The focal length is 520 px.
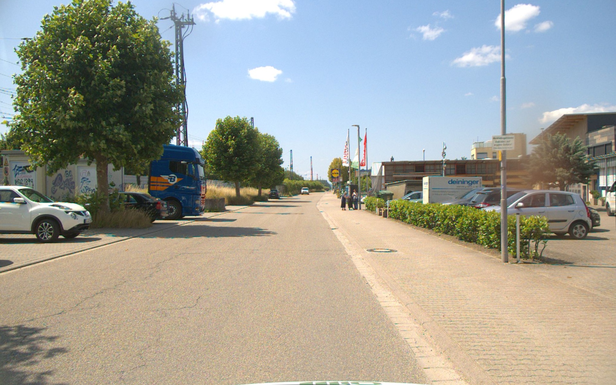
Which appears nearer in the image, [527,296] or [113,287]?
[527,296]

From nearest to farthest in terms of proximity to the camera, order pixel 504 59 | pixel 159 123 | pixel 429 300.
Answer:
pixel 429 300 < pixel 504 59 < pixel 159 123

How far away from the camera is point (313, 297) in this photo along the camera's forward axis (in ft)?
24.8

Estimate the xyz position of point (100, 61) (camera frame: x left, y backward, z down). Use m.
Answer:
(7.63, -18.63, -4.39)

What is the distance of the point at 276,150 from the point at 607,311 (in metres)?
67.4

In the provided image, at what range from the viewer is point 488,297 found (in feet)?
24.1

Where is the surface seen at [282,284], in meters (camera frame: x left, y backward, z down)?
(0.51, -8.63, 1.51)

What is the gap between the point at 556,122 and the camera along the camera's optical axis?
196 feet

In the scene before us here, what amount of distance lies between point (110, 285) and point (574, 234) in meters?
13.9

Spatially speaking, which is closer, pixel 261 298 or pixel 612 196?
pixel 261 298

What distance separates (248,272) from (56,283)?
10.9 ft

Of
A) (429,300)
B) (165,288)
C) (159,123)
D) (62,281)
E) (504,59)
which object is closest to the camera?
(429,300)

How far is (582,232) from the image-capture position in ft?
53.2

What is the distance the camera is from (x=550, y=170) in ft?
103

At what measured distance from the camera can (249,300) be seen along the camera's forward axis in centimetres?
729

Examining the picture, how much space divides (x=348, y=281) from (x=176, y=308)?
10.7 ft

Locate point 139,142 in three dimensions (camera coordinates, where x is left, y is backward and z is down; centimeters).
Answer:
(686, -2047, -178)

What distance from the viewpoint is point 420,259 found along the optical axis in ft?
37.5

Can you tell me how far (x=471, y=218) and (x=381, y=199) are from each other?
19530 mm

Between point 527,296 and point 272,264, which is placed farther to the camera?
point 272,264

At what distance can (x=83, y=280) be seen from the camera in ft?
29.4

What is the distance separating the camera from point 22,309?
6.68 metres

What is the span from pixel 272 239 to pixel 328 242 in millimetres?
1864
